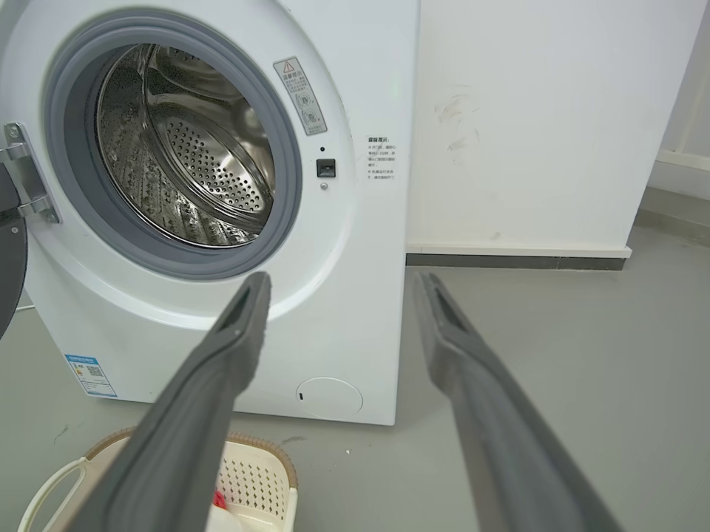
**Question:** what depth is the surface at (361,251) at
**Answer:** It's 46.3 cm away.

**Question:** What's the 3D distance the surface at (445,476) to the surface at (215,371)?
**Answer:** Around 64.2 cm, point to point.

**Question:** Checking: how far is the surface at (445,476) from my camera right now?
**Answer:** Maybe 60.3 cm.

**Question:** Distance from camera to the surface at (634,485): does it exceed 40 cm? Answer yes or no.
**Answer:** yes

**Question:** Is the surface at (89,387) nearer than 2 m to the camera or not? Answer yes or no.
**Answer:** yes

